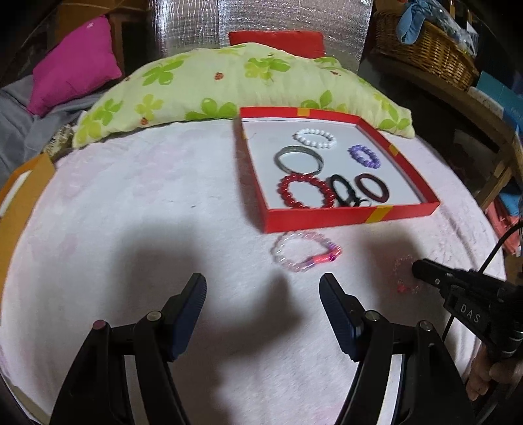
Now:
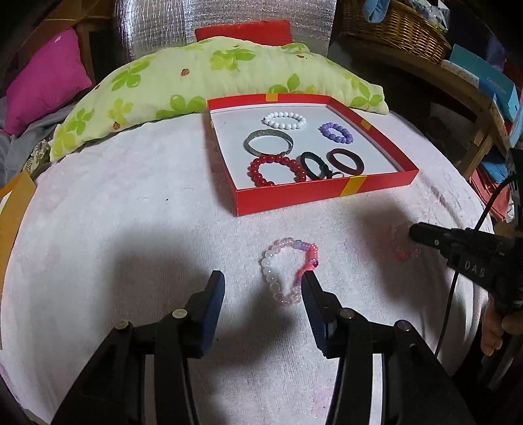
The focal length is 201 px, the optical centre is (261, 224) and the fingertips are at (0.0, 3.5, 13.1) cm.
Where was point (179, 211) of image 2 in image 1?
[205, 219]
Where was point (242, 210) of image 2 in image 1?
[270, 228]
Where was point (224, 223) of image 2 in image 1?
[251, 239]
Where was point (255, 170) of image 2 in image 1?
[285, 188]
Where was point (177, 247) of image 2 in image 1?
[200, 256]
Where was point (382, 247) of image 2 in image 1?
[385, 278]
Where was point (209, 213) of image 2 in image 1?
[235, 226]
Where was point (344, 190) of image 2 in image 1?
[369, 218]
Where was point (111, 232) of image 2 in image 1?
[133, 230]
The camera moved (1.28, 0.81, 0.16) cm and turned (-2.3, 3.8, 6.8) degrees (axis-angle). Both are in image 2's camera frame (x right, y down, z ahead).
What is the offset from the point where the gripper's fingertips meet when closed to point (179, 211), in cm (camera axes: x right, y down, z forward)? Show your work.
Same point in image 1: (205, 219)
Lens distortion: too large to triangulate
Depth ≈ 18.9 cm
Right of the camera ≈ -8.2 cm
Down from the camera ≈ -1.3 cm
From the fingertips = (right, down, depth) − fingertips = (-8.2, -1.3, 18.9) − (0.0, 3.5, 13.1) = (-8.2, -4.8, 5.8) cm
Between the fingers? no
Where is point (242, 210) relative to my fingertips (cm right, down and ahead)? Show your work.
Same point in image 1: (270, 228)
Lens distortion: small
With the camera's turn undone = (270, 228) rotated by (2.3, -3.8, -6.8) degrees = (257, 220)
Parallax in x = 257 − 242 = 15 px
Pixels from centre = 257 − 261 = -4 px
Depth = (focal length × move right − pixels from centre × move ahead) / parallax = (201 × 1.28 − (-4) × 0.16) / 15 = (257.28 − (-0.64)) / 15 = 257.92 / 15 = 17.2 cm
Right of the camera = (x − centre x) × depth / focal length = (242 − 261) × 17.2 / 201 = -1.6 cm
Down from the camera = (y − centre y) × depth / focal length = (210 − 224) × 17.2 / 201 = -1.2 cm
From the fingertips = (right, down, depth) − fingertips = (-1.6, -1.2, 17.2) − (0.0, 3.5, 13.1) = (-1.6, -4.7, 4.1) cm
Between the fingers? no
